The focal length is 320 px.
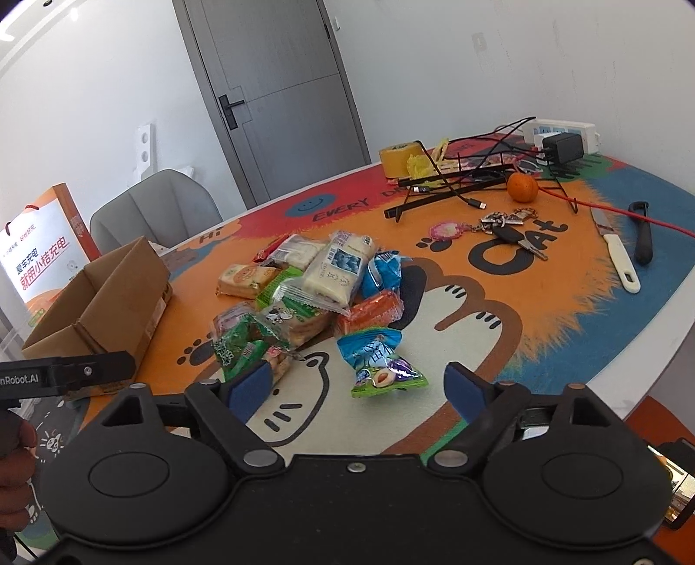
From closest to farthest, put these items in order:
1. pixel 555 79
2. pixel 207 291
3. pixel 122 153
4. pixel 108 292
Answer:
1. pixel 108 292
2. pixel 207 291
3. pixel 555 79
4. pixel 122 153

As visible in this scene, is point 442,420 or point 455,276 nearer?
point 442,420

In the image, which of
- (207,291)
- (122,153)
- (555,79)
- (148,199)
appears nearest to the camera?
(207,291)

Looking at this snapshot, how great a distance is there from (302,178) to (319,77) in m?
0.67

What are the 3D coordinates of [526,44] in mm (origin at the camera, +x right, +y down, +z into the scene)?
(386, -550, 505)

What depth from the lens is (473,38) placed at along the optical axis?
651 mm

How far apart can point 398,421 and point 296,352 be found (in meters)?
0.11

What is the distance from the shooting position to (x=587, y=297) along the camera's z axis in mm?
221

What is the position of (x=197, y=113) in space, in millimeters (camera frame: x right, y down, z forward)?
(-952, -1038, 1577)

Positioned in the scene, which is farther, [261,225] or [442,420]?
[261,225]

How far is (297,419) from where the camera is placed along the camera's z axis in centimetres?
21.2

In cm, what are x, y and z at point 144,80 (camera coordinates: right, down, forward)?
(-127.8, -123.8, 134.0)

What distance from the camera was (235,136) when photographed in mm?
1726

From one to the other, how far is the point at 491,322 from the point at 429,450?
4.46 inches

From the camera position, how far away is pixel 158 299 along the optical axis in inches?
14.48

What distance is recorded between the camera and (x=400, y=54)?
1044mm

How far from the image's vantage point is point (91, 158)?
1425 mm

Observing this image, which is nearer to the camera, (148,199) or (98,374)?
(98,374)

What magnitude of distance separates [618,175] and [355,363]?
0.51 meters

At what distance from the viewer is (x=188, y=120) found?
62.09 inches

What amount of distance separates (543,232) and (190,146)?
6.506 ft

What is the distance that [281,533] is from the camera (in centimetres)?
3.8

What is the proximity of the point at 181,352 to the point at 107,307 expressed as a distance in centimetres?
9.8
